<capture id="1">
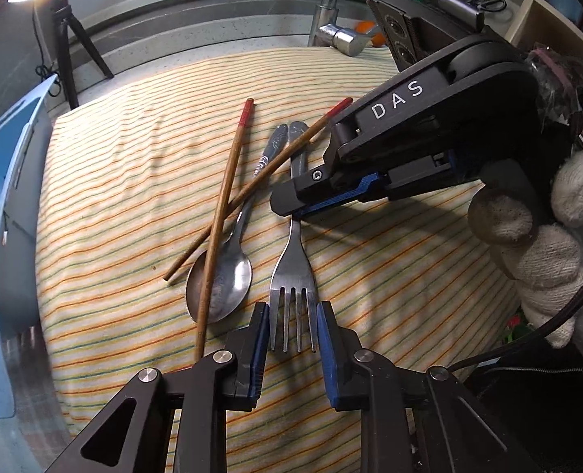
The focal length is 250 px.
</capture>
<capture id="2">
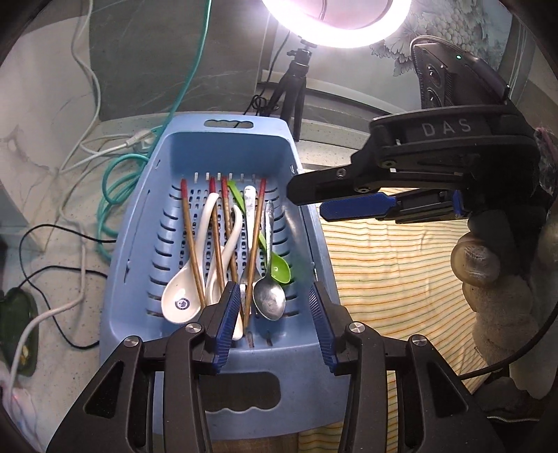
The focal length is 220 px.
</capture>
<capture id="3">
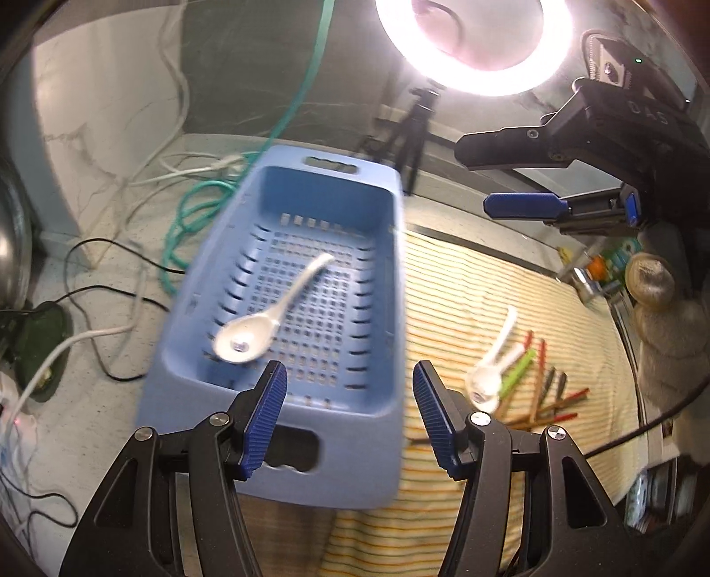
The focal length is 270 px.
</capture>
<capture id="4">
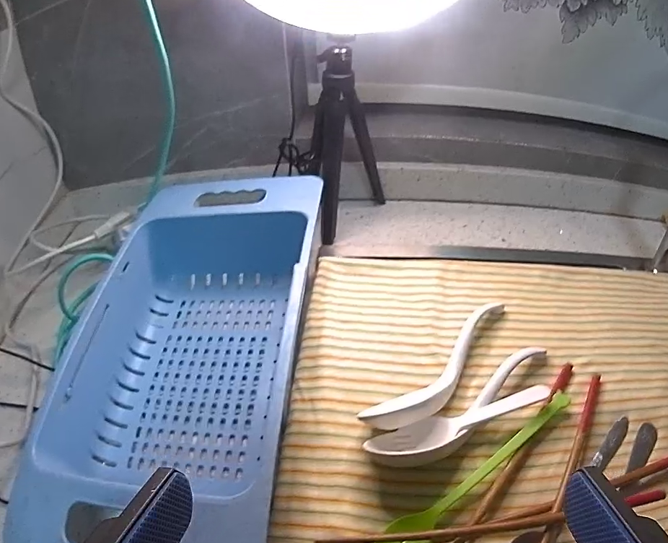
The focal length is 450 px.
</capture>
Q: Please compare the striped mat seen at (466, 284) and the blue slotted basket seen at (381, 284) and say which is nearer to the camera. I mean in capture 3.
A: blue slotted basket
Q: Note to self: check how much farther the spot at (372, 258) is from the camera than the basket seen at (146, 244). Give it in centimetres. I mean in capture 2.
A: 5.4
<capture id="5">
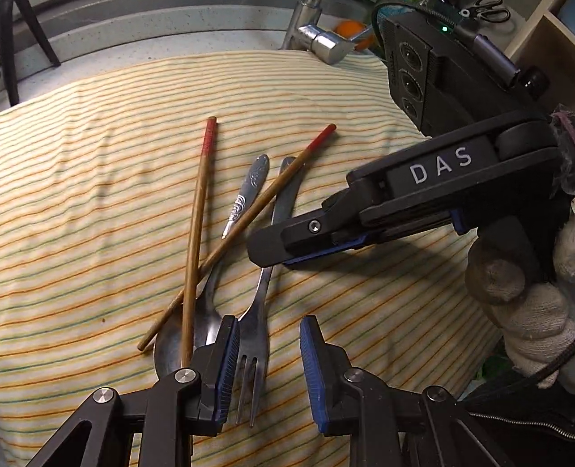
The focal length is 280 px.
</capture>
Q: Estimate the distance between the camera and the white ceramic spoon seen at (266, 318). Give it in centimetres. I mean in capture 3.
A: 25.5
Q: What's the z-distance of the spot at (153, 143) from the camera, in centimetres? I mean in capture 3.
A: 31.3
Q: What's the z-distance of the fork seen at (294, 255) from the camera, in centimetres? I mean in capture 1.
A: 14.1
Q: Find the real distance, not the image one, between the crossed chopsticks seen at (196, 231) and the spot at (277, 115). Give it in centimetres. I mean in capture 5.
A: 13.4
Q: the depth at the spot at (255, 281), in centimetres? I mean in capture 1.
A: 13.6
